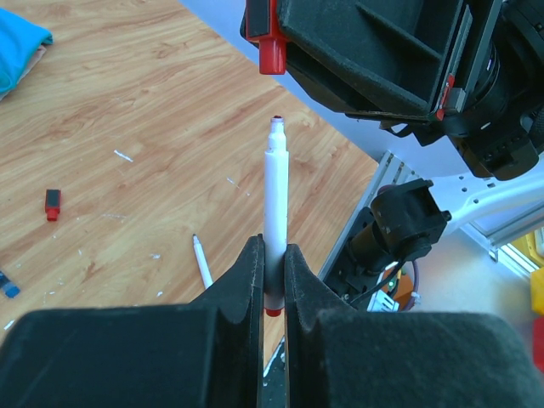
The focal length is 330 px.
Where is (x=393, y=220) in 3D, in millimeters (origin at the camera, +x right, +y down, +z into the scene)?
(138, 16, 394)

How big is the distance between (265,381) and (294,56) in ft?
0.346

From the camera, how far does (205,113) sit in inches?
20.97

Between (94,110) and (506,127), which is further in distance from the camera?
(94,110)

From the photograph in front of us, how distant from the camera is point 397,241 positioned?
38.8cm

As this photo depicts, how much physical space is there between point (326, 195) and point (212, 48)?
1.212ft

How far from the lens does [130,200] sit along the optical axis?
1.284 ft

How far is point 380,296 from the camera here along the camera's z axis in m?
0.482

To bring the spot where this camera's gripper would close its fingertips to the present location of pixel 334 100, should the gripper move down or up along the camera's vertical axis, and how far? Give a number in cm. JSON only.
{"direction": "up", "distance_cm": 6.7}

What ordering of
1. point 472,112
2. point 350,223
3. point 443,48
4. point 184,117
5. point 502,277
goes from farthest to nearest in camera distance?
1. point 502,277
2. point 350,223
3. point 184,117
4. point 472,112
5. point 443,48

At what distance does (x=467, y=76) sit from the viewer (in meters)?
0.147

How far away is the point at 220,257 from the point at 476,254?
21.00 inches

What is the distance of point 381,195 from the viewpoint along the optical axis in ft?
1.351

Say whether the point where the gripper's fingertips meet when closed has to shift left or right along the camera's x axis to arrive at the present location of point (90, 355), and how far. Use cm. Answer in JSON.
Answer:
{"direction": "left", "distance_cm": 1.7}

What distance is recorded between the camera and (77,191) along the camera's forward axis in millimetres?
369

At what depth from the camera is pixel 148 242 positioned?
37.3 centimetres

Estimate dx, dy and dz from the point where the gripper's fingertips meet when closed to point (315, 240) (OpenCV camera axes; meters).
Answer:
(0.057, 0.030, 0.339)

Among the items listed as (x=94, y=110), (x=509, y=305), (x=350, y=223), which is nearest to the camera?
(x=94, y=110)

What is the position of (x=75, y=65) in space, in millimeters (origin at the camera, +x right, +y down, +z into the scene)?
(-287, -201, 466)

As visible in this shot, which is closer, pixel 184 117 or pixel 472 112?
pixel 472 112

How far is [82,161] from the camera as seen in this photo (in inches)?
15.44

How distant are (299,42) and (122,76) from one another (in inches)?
19.12

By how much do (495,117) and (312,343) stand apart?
10.09 inches

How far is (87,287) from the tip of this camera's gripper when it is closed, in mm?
259

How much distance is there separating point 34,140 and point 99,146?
0.067 meters

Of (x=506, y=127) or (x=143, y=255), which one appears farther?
(x=143, y=255)

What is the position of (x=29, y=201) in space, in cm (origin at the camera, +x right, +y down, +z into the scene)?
(-25.8, -0.6, 34.1)
